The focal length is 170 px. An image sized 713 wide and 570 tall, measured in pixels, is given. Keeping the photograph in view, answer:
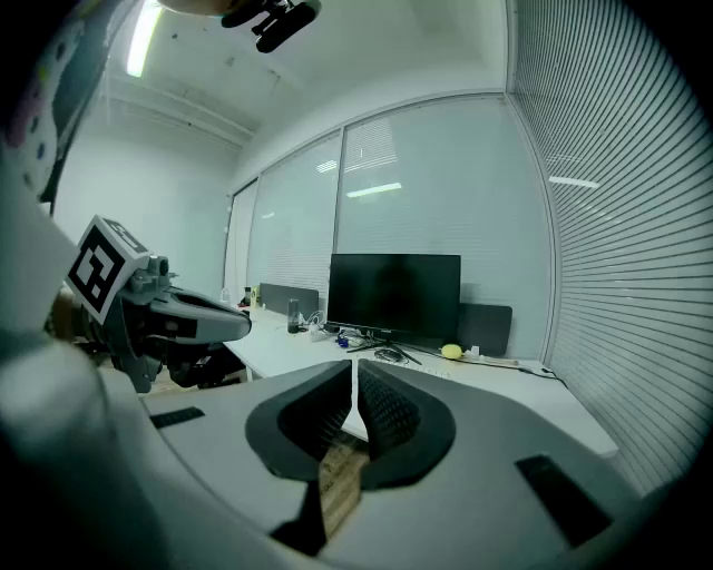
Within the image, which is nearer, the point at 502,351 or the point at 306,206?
the point at 502,351

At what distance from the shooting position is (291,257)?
136.8cm

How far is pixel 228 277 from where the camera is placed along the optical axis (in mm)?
2123

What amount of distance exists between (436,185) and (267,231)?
1.559 metres

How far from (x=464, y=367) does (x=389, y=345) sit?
1.195 ft

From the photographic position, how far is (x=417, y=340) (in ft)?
2.672

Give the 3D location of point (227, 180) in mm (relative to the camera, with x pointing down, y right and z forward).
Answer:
(-1747, -2267, 2254)

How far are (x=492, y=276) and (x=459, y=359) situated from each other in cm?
42.7

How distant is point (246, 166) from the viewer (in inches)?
81.22

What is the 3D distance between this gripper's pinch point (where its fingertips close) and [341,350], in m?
0.722

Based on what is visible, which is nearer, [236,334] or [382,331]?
[236,334]

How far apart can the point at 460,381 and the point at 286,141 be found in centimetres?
256.3

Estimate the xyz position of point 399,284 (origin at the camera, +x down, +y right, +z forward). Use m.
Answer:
(0.016, 0.189, 0.755)

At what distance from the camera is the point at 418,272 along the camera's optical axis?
28.83 inches

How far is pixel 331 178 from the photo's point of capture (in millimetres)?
1203

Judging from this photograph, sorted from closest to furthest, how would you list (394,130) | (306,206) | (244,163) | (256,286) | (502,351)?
(502,351), (394,130), (306,206), (256,286), (244,163)

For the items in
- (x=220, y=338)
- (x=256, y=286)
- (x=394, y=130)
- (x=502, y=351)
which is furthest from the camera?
(x=256, y=286)

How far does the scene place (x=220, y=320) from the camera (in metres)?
0.125

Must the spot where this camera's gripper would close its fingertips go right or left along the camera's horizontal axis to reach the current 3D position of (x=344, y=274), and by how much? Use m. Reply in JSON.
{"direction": "left", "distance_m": 0.059}

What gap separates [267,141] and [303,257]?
6.664 feet

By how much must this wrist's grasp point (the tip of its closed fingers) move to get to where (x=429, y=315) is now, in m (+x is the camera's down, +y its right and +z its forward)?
(0.101, 0.324, 0.599)

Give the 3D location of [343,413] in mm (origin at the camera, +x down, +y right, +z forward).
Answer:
(81, -9, 87)

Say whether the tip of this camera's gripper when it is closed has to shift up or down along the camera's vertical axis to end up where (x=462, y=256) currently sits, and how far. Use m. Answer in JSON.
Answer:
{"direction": "up", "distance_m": 0.176}

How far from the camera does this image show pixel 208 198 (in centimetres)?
204.8

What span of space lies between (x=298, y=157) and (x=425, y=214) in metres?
1.440

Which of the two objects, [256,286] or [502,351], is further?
[256,286]

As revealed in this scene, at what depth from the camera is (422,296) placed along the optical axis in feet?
2.362
